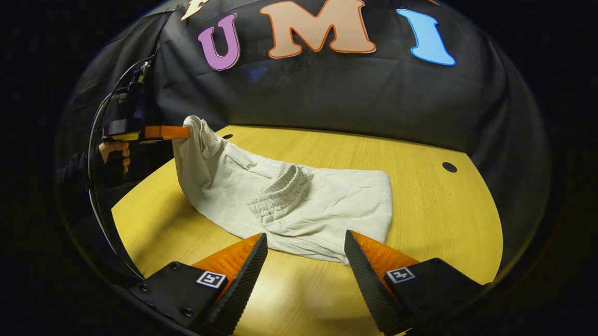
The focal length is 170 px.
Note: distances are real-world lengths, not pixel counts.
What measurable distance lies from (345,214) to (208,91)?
0.855 metres

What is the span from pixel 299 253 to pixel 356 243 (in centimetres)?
14.0

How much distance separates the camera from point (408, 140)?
0.506 metres

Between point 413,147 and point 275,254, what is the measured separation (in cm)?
55.0

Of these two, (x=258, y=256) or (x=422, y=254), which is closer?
(x=258, y=256)

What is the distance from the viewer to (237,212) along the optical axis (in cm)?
31.3

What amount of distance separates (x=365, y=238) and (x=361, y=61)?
1.736ft

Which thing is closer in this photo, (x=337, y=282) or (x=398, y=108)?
(x=337, y=282)

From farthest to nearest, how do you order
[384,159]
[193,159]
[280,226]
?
[384,159], [193,159], [280,226]

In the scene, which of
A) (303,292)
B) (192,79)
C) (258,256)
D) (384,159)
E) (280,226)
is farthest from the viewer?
(192,79)

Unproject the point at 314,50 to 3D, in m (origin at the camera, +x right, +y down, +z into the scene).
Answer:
(0.047, -0.440, 0.420)

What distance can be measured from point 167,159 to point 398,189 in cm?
129.5

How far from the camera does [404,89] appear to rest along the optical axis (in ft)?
1.267

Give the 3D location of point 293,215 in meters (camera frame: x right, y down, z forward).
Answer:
(-0.010, 0.094, 0.279)

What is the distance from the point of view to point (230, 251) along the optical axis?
0.360ft

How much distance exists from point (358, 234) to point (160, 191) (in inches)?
23.00

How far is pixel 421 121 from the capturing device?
0.432 meters

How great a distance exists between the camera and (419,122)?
43.8 cm

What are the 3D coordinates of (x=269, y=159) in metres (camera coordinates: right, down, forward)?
(-0.086, -0.029, 0.481)

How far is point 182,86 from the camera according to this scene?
0.629m

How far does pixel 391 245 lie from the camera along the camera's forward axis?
0.218m

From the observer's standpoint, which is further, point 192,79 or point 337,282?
point 192,79

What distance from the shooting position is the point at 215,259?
9.3 cm
